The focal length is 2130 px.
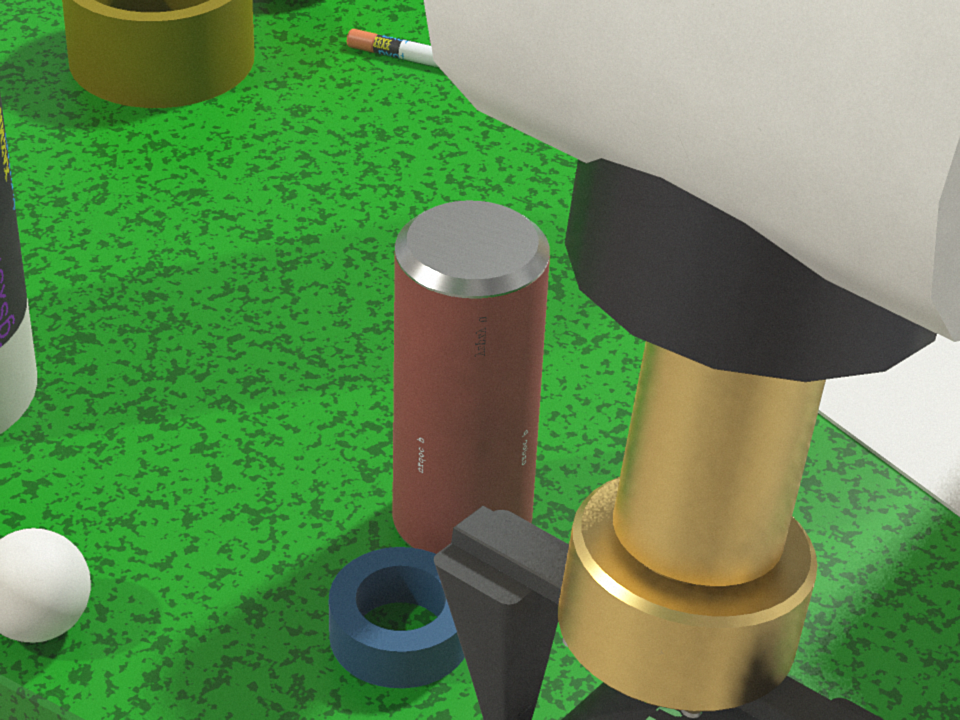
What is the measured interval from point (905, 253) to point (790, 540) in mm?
145

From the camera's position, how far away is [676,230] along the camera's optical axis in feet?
1.362

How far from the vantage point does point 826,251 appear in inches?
15.33

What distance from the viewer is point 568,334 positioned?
2.955ft

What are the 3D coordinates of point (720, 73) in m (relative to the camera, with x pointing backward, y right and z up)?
(-0.378, 0.043, 0.051)

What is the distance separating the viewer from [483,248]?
72.1 cm

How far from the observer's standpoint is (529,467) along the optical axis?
0.777 m

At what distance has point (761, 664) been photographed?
490 mm

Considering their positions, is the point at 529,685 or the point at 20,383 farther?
the point at 20,383

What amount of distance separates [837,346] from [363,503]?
1.363 feet

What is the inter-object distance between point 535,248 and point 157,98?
355mm

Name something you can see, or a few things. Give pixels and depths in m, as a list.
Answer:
- ball (40, 585): 0.732 m

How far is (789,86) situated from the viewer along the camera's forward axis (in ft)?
1.215

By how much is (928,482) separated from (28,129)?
45.3 cm

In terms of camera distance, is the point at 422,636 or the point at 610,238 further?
the point at 422,636

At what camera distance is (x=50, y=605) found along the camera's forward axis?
0.734 m

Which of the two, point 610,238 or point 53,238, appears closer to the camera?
point 610,238

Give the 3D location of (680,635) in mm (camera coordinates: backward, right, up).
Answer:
(-480, 45, -62)
